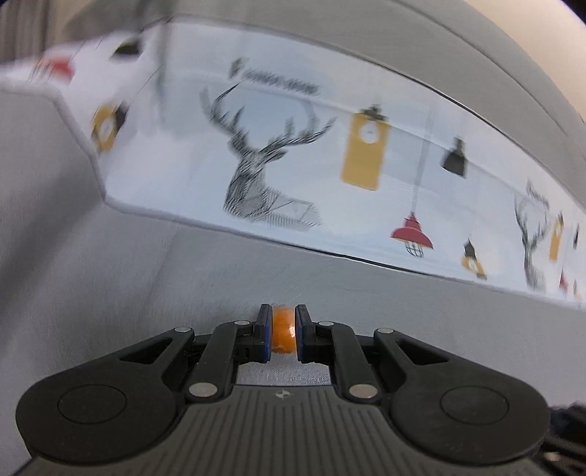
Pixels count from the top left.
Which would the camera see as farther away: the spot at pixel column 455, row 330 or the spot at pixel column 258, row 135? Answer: The spot at pixel column 258, row 135
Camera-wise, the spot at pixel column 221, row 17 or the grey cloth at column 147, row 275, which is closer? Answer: The grey cloth at column 147, row 275
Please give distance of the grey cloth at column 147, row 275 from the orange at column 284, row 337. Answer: 14.1 cm
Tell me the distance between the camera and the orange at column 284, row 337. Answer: 21.1 cm
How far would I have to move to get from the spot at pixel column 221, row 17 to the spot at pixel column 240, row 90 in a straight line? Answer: 12.2 cm
